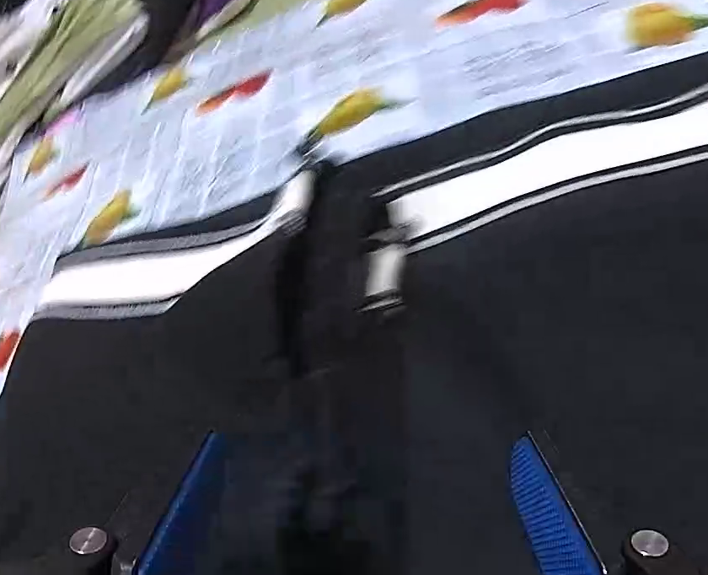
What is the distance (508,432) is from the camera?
17.0 cm

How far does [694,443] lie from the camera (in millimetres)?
136

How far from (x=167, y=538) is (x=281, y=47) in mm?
535

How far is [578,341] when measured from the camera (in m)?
0.178

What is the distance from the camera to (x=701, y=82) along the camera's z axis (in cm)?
21.0

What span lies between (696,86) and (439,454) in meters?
0.222

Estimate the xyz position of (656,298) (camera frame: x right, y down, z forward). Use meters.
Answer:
(0.114, 0.003, 0.172)

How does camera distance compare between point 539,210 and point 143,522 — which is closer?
point 143,522

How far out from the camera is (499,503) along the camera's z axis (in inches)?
6.13

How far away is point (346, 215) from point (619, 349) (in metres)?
0.145

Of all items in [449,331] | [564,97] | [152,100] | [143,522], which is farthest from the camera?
[152,100]

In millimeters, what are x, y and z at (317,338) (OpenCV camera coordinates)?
(-16, 22, 222)

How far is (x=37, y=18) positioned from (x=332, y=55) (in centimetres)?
52.1

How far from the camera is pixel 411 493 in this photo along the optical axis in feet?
0.559

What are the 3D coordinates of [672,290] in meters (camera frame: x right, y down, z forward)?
(0.120, 0.000, 0.171)

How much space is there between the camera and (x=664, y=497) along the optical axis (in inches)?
5.12

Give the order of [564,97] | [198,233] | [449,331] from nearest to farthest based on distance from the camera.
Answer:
[449,331], [564,97], [198,233]

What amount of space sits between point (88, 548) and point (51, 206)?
1.900 ft

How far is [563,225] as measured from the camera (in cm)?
20.9

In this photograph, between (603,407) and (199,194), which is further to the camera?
(199,194)

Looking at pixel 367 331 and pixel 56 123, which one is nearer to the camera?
pixel 367 331

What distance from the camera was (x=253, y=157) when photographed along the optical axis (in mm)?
396

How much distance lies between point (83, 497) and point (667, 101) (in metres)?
0.365
